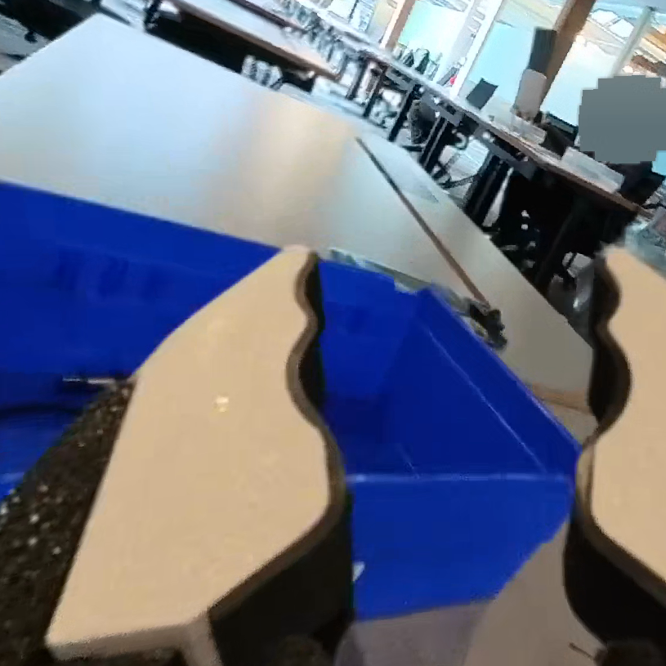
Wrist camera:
Nearer to camera: the blue bin seen at <438, 431>, or the surface at <289, 260>?
Options: the blue bin seen at <438, 431> | the surface at <289, 260>
the surface at <289, 260>
Nearer to camera: the surface at <493, 539>, or the surface at <408, 388>?
Options: the surface at <493, 539> | the surface at <408, 388>
the surface at <493, 539>
Nearer to camera: the surface at <300, 615>, or the surface at <46, 136>?
Options: the surface at <300, 615> | the surface at <46, 136>
the surface at <300, 615>
Nearer to camera: the surface at <587, 365>, or the surface at <619, 359>?
Options: the surface at <587, 365> | the surface at <619, 359>
the surface at <619, 359>
